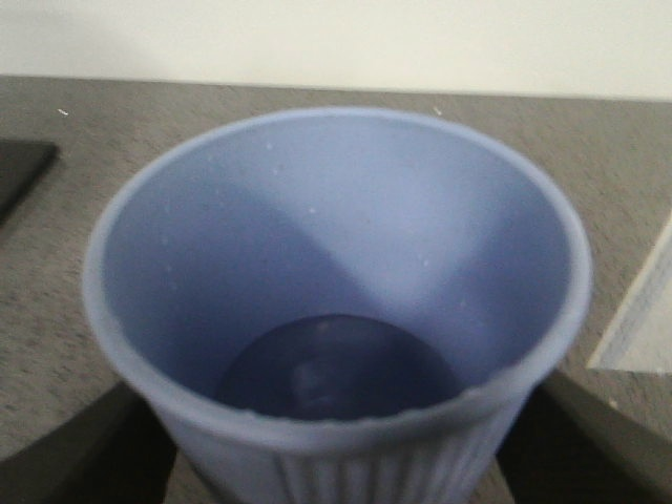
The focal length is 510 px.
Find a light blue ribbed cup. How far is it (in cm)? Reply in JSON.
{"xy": [402, 219], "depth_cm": 13.8}
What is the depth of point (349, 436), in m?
0.064
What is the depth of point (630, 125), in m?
0.366
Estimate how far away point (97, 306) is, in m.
0.085
